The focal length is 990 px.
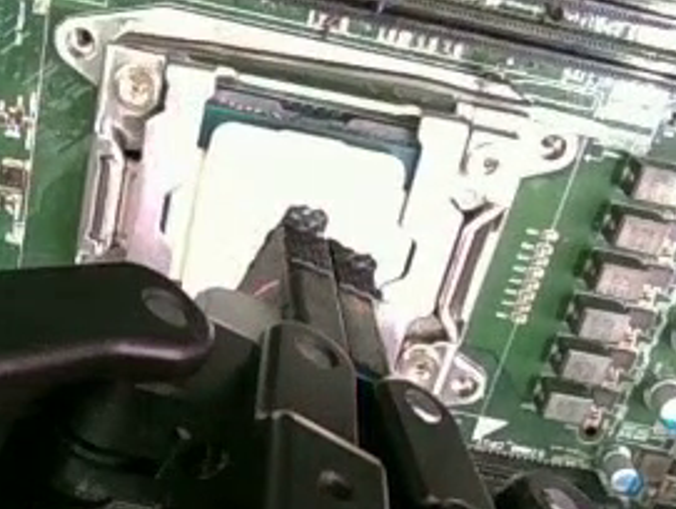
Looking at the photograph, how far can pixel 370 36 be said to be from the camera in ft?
0.627

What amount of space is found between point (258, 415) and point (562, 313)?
0.130 metres

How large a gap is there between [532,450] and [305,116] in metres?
0.096

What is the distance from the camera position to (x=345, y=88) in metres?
0.193

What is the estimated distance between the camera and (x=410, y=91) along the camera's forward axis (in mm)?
195

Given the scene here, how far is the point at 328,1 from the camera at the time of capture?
0.616 feet

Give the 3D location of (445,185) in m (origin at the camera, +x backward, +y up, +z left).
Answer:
(-0.199, 0.013, -0.020)

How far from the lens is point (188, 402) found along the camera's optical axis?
0.107m

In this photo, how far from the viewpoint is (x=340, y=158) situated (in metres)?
0.194

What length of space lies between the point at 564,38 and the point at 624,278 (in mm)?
50

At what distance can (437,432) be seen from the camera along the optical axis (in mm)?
120

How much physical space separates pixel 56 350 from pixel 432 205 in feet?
0.383

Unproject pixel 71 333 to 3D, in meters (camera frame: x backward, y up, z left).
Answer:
(-0.097, -0.008, 0.027)

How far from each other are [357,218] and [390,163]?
1.3 cm

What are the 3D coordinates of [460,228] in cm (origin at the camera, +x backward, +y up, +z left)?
(-20.4, 0.5, -2.4)

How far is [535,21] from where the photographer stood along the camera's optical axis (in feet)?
0.629

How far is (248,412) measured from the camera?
104 mm

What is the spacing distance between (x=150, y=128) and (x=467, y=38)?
0.062 m
